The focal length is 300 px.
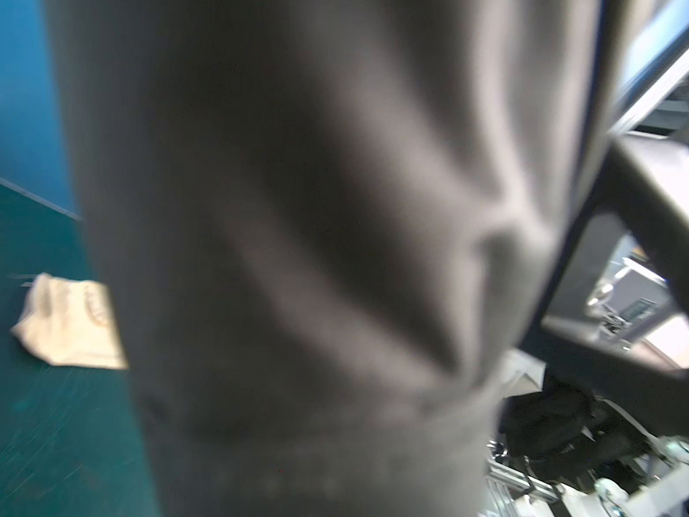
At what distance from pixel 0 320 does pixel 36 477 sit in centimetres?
18.6

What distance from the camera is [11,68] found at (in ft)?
1.40

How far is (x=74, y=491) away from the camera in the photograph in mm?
258

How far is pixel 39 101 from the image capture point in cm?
44.9

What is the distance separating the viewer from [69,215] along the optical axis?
0.49 m

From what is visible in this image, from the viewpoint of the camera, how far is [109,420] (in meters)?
0.32

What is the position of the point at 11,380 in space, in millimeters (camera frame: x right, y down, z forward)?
(-365, 124, 285)

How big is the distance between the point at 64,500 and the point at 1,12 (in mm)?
610

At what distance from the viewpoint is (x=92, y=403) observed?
315 mm

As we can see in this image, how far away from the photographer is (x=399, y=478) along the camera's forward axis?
0.06m

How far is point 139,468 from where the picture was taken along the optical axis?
0.30 meters

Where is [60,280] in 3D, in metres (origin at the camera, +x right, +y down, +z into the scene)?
(-0.405, 0.028, 0.385)

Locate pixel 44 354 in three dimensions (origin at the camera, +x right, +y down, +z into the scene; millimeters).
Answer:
(-358, 106, 316)

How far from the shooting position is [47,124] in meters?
0.46

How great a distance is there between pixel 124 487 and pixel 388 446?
379 millimetres
